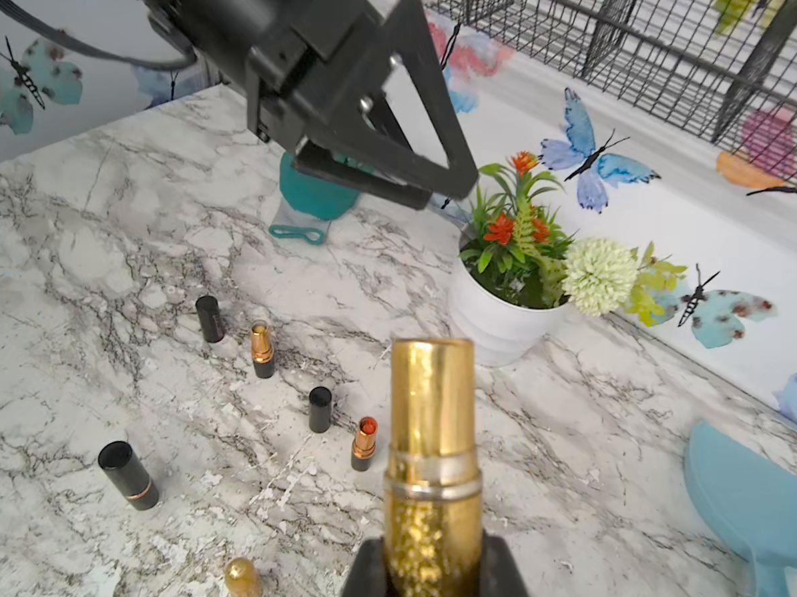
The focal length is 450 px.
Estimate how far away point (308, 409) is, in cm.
39.5
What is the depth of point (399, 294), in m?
0.54
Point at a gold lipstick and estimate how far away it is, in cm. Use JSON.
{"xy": [433, 469], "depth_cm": 8.0}
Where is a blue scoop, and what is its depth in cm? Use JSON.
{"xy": [758, 505], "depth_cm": 44.8}
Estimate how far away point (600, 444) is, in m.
0.47
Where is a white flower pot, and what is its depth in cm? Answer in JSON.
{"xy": [504, 327], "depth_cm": 42.6}
